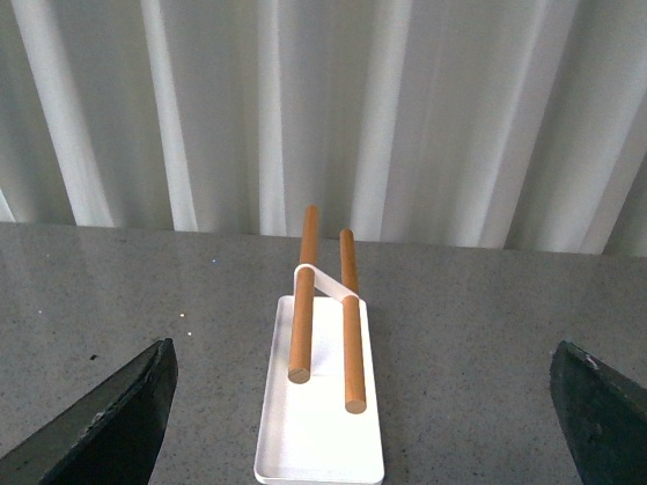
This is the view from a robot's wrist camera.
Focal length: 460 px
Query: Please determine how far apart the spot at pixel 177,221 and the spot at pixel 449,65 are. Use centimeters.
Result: Around 45.4 cm, point to point.
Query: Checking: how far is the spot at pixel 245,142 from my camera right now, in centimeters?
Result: I'd estimate 68.9 cm.
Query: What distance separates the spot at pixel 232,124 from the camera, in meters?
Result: Roughly 0.673 m.
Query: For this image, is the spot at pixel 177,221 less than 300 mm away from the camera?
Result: Nope.
